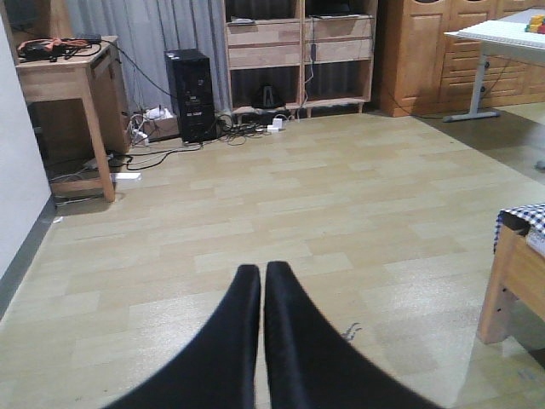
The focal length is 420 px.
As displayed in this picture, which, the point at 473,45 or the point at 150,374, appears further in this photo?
the point at 473,45

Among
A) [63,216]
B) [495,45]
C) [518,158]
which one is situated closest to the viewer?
[63,216]

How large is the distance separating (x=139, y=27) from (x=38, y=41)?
4.274 ft

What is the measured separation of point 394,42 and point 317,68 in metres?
0.699

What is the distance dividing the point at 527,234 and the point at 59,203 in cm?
211.8

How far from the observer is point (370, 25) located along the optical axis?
10.778 ft

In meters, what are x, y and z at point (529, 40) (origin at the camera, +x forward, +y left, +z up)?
(2.390, -1.499, 0.825)

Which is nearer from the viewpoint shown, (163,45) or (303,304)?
(303,304)

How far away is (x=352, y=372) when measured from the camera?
0.067m

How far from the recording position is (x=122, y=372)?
124.3 cm

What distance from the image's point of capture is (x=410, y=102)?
3.443 meters

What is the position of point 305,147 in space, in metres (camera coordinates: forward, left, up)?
(2.894, -0.291, 0.268)

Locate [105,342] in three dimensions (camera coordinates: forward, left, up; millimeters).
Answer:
(1353, 502, -494)

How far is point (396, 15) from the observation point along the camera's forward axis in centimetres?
319.5

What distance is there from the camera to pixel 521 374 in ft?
3.867

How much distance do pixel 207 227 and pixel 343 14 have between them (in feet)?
7.281

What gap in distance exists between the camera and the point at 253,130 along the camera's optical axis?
327.3cm

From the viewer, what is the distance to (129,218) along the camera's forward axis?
208.1cm

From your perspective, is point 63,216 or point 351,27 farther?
point 351,27

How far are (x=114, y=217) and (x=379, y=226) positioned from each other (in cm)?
127.7

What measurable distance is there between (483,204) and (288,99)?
201.3 centimetres

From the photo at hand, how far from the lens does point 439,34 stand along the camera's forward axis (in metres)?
3.255

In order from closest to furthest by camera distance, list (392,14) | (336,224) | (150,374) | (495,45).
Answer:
(150,374), (336,224), (495,45), (392,14)
